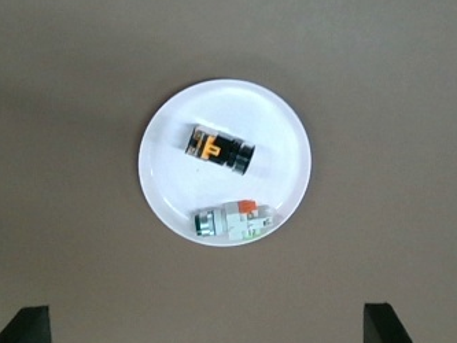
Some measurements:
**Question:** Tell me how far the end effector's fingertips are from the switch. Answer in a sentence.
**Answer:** The switch is 38.2 centimeters away.

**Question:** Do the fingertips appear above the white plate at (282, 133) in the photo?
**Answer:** No.

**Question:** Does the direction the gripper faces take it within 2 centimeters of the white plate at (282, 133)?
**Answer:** No.

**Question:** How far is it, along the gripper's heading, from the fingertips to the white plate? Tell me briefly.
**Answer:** 42.1 centimeters in the pointing direction.

